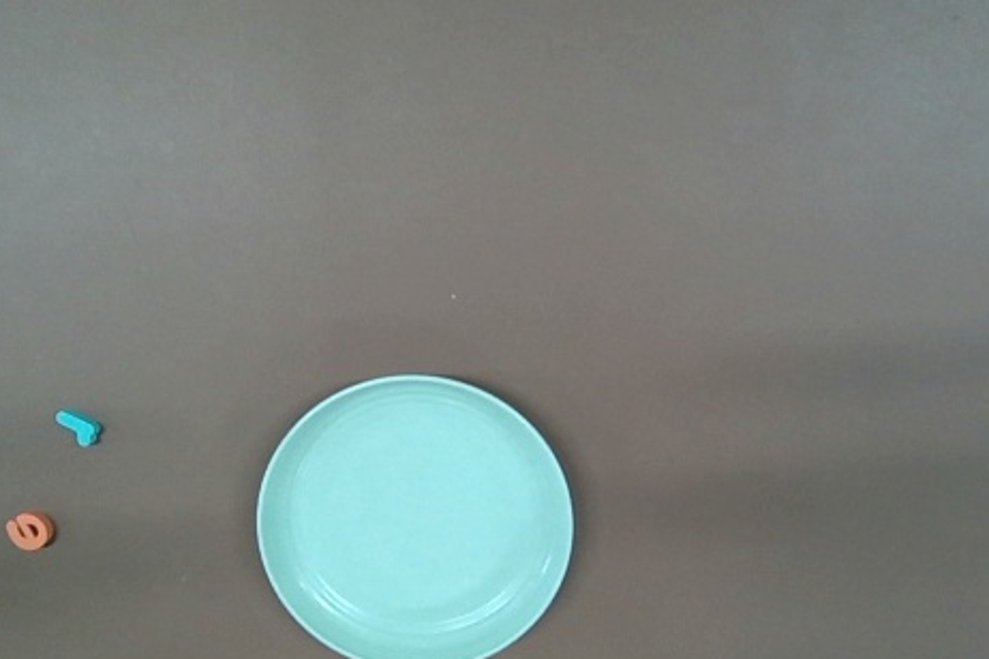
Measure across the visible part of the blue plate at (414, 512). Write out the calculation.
Real size ≈ 19.8 cm
Edge pixels: (257, 523), (572, 523)
Size in the image = 572 - 257 = 315 px
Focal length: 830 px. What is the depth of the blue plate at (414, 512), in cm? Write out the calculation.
Distance = focal length × real size / size in the image = 830 × 19.8 / 315 = 52.2 cm
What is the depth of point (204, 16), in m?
0.48
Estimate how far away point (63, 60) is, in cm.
48.3
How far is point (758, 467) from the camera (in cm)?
53.2
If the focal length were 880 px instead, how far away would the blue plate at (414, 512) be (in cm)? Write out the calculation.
Distance = focal length × real size / size in the image = 880 × 19.8 / 315 = 55.3 cm
